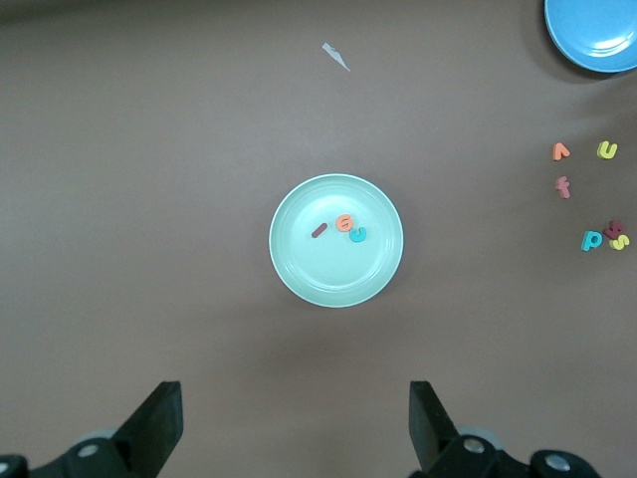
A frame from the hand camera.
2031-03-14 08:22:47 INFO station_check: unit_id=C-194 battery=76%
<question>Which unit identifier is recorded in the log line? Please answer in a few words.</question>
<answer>C-194</answer>
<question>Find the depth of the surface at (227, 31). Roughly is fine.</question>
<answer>about 56 cm</answer>
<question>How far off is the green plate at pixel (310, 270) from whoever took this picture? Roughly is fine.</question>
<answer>about 59 cm</answer>
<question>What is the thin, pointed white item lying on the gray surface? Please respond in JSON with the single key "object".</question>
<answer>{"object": "a small white scrap, possibly paper or plastic"}</answer>
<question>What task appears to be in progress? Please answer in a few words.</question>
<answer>Apparently placing small letters on a plate.</answer>
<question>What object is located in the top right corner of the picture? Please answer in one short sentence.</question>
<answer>It is a blue plate, partly cut off by the edge of the picture.</answer>
